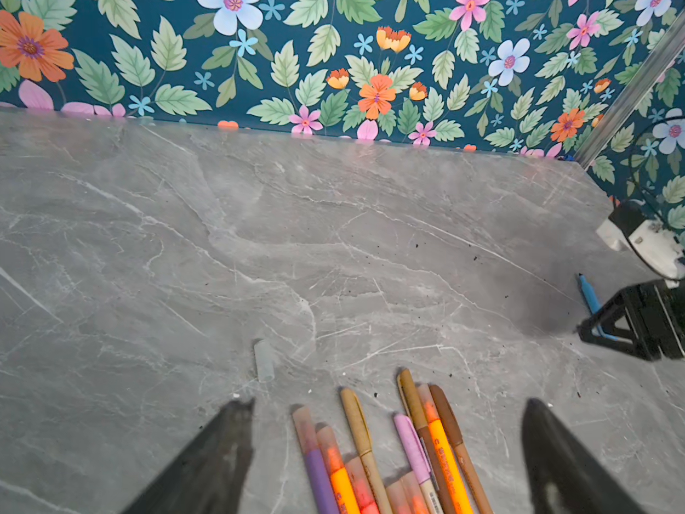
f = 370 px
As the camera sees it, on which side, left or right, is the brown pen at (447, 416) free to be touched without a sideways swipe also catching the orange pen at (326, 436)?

right

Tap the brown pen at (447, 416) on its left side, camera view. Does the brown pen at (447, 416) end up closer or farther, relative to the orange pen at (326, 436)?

farther

